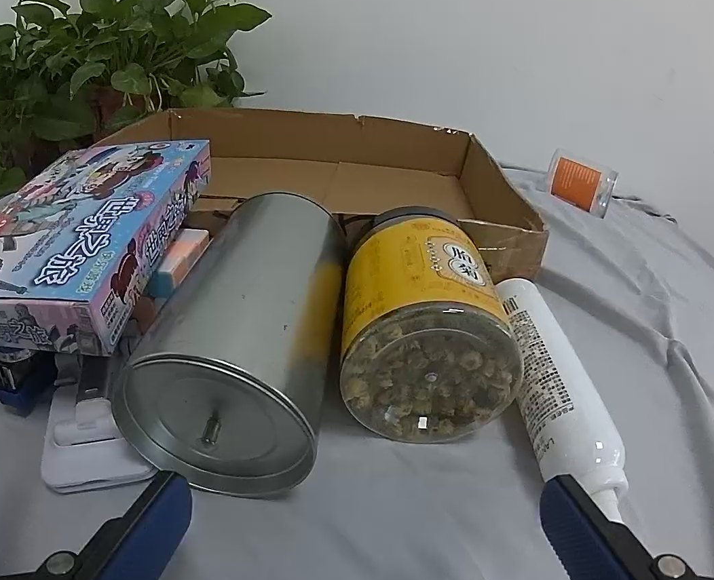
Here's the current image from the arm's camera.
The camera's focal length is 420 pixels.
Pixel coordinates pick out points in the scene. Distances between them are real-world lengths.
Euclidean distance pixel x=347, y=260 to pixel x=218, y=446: 13.2 cm.
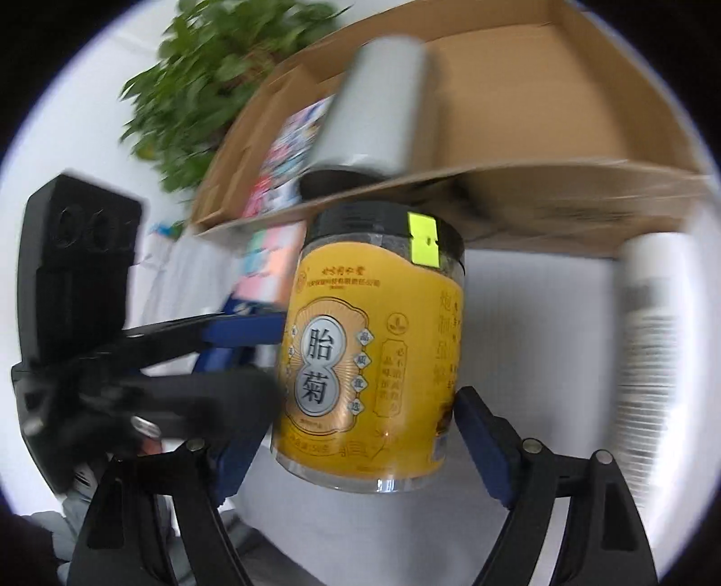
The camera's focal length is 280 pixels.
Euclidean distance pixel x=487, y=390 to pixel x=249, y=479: 25.0 cm.
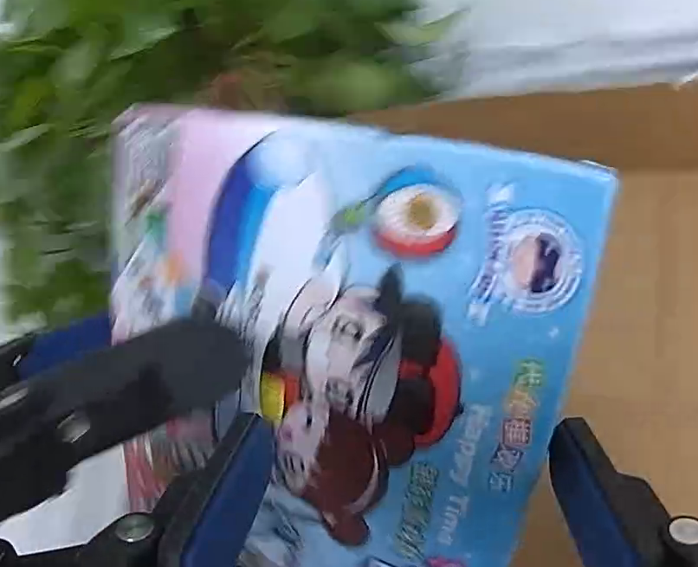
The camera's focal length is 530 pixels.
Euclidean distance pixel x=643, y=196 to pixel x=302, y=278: 27.6 cm.
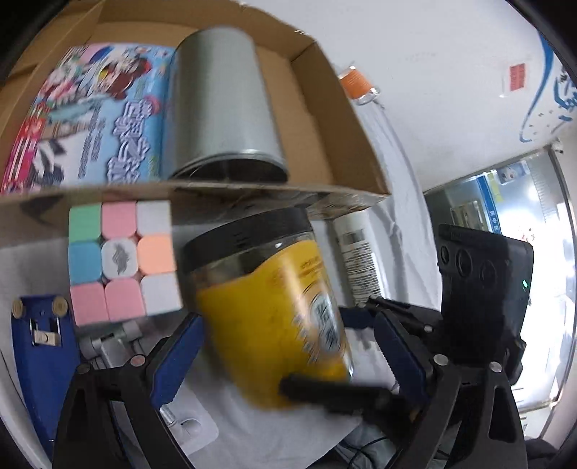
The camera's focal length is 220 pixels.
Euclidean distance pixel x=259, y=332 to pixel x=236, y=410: 8.2 cm.
